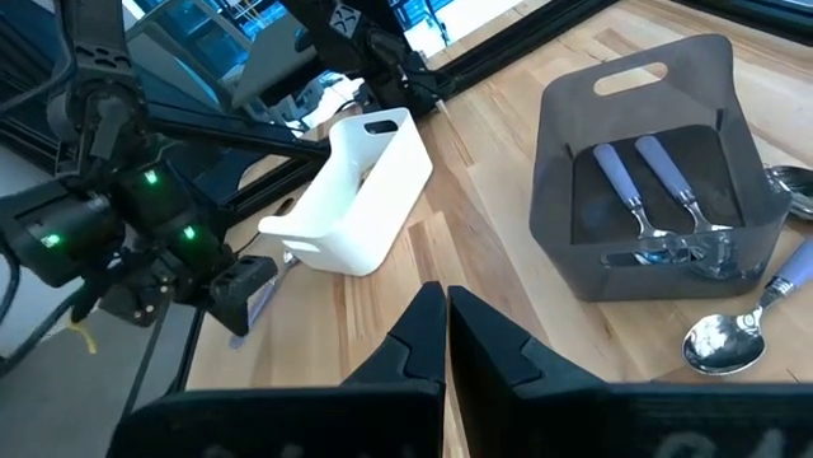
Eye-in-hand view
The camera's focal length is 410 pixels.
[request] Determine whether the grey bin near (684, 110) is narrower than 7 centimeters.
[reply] No
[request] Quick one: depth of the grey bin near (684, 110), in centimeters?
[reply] 36.1 centimeters or so.
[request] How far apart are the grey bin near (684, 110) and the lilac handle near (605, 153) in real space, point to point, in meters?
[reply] Best guess: 0.072 meters.
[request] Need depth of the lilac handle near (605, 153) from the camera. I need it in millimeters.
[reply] The lilac handle near (605, 153) sits about 386 millimeters away.
